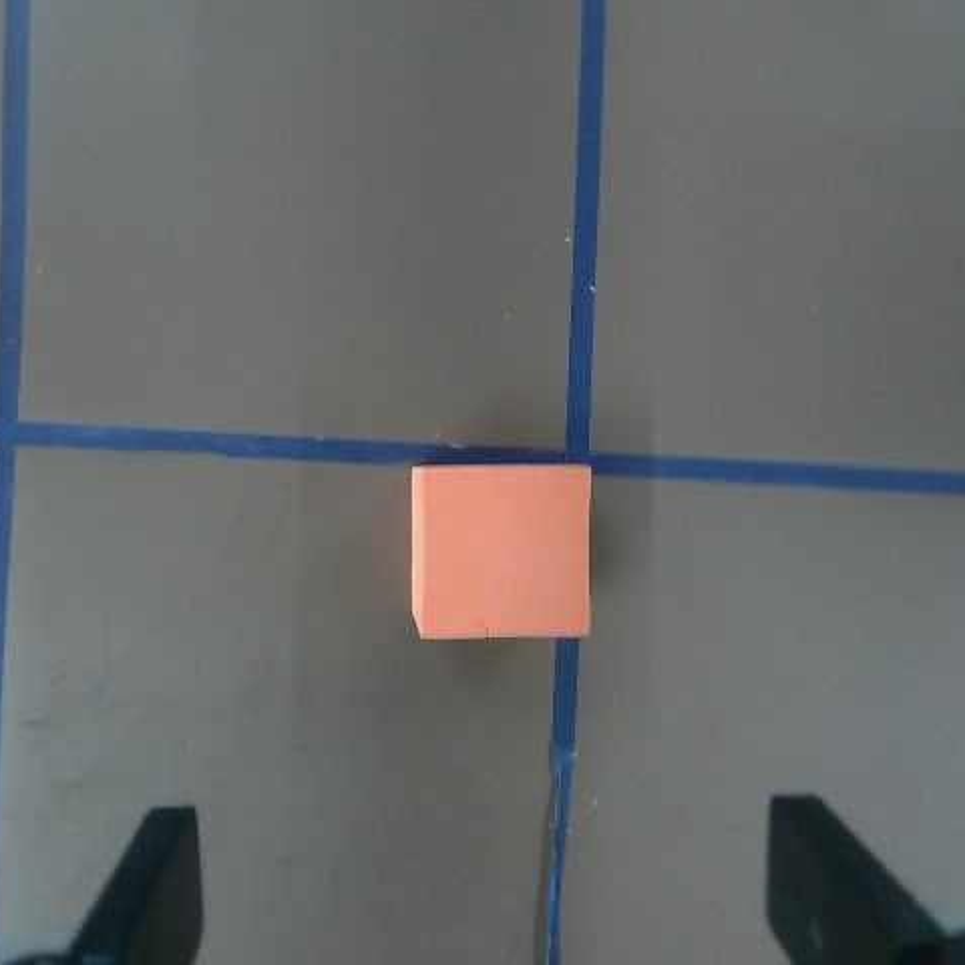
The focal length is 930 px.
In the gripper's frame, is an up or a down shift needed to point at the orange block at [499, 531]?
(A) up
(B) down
A
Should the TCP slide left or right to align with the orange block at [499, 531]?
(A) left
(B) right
B
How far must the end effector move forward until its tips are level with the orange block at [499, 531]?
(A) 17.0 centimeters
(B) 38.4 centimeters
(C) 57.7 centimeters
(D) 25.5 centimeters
A
